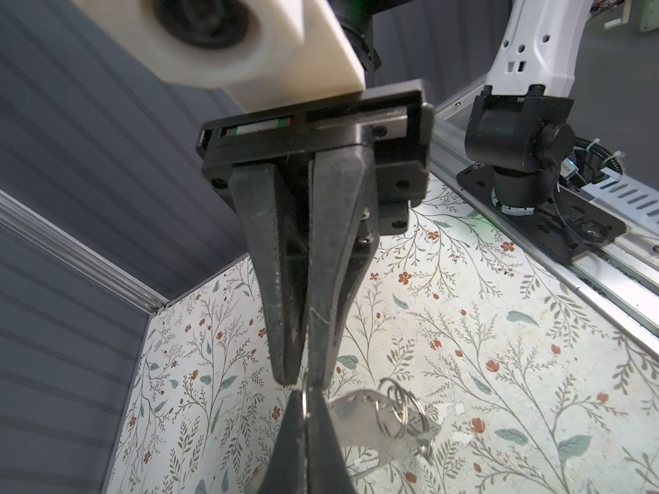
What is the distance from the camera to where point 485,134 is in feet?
1.04

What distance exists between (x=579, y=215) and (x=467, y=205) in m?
0.13

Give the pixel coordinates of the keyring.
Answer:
(404, 414)

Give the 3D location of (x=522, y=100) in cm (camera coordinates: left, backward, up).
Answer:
(-18.5, -28.7, 13.2)

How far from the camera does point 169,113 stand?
19.00 inches

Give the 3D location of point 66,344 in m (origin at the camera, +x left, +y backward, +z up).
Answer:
(0.512, -0.493, -0.177)

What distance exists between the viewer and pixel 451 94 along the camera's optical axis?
2.035 ft

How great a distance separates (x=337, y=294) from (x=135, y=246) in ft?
2.29

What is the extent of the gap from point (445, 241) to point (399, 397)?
8.32 inches

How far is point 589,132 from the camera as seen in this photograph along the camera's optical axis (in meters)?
0.42

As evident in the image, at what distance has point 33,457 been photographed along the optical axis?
0.38 meters

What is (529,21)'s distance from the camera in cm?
27.2

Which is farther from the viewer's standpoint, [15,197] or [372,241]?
[15,197]

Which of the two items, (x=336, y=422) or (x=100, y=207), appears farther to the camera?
(x=100, y=207)

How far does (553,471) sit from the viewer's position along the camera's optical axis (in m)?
0.24

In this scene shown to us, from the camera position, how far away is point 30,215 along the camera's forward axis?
20.00 inches

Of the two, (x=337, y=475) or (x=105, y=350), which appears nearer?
(x=337, y=475)

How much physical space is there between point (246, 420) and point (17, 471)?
0.34 metres
